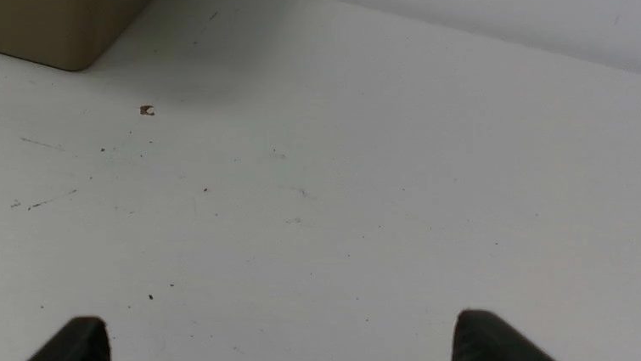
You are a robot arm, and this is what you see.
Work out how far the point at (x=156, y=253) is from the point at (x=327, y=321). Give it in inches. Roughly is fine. roughly 3 in
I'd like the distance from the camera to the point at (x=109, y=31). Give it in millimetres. roughly 446 mm
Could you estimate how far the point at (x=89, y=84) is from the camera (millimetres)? roughly 431 mm
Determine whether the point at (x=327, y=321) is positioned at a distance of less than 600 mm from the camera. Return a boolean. true
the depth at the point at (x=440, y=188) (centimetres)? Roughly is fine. roughly 42 cm
